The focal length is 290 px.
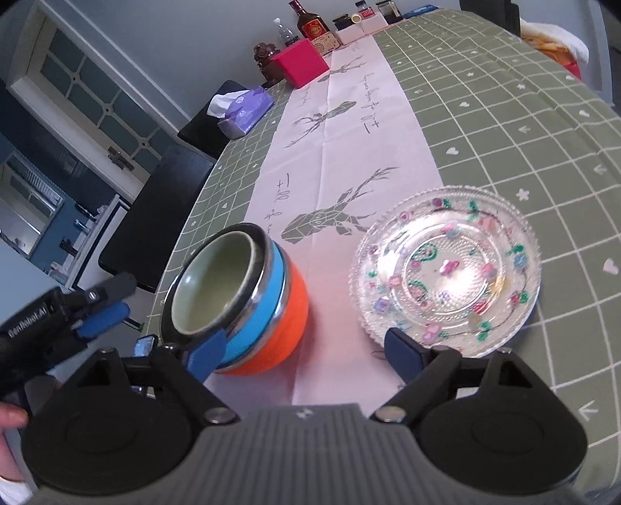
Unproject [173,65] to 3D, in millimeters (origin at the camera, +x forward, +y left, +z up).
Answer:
(1039, 620, 922)

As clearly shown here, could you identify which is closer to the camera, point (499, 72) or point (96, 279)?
point (499, 72)

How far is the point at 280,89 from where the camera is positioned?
0.873 meters

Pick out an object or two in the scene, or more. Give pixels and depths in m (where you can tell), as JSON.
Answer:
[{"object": "green checked tablecloth", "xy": [505, 116], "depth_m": 0.265}, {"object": "patterned glass plate", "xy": [446, 268]}]

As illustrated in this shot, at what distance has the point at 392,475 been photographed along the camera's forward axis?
0.038m

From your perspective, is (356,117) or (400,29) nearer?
(356,117)

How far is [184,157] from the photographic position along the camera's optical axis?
0.724 meters

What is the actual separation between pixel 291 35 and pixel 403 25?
43.5 cm

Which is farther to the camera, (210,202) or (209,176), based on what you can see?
(209,176)

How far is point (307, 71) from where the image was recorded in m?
0.725

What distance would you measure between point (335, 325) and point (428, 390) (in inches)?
7.67

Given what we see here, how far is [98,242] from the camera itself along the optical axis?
162.2 cm

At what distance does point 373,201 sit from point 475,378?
26.2cm

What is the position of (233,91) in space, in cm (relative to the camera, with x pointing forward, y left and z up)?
(95.5, 27.7, 65.3)

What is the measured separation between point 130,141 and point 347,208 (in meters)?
1.904

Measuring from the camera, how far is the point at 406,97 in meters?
0.404

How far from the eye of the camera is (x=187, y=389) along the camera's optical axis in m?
0.062

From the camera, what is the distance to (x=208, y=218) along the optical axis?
558 mm
